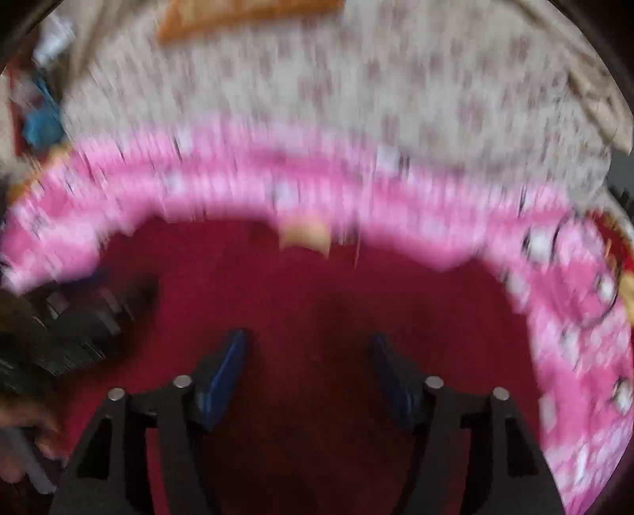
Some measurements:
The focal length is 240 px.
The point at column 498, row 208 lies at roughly 0.26 meters from the camera.
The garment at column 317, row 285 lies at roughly 0.17 meters from the camera.
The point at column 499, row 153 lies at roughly 0.25 meters from the camera.
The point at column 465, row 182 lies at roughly 0.28 meters from the camera.
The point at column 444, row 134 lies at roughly 0.27 meters from the camera.
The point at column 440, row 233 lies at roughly 0.25 meters from the camera.
